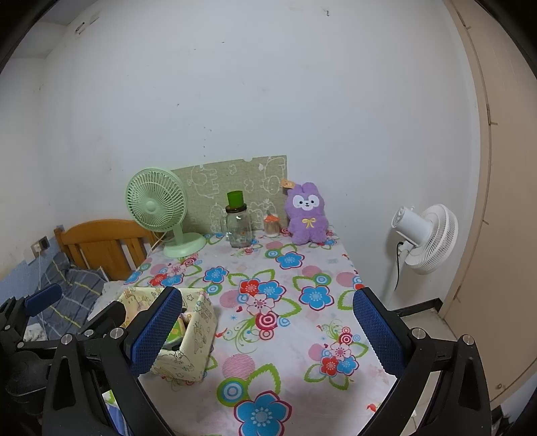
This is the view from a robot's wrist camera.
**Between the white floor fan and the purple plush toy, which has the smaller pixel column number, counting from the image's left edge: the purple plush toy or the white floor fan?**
the purple plush toy

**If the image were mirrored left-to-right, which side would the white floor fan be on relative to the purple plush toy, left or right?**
left

